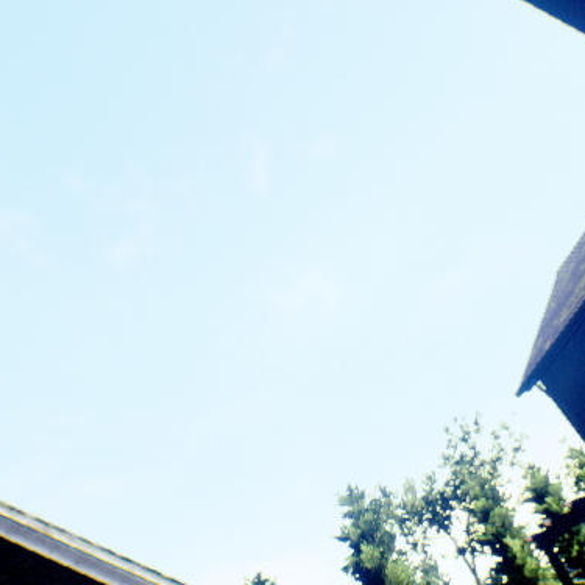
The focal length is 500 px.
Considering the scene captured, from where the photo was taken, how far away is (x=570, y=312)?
1242 centimetres

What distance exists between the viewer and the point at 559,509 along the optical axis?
36341 mm

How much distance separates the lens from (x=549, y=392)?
1333 cm

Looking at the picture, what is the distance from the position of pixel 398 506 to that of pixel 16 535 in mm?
51072

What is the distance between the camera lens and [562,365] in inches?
504

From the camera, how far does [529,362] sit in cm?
1443

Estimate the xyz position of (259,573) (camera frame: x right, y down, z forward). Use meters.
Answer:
(-1.65, 16.27, 30.23)

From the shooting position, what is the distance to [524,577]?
31.2 meters

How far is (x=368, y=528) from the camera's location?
32.1 m

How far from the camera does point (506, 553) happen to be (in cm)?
3321

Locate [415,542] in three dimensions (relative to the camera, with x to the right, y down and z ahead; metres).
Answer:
(12.91, 25.50, 50.90)

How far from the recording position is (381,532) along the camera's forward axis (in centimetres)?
3187

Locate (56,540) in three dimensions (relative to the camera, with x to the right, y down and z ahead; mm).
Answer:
(-3097, 3328, 7380)
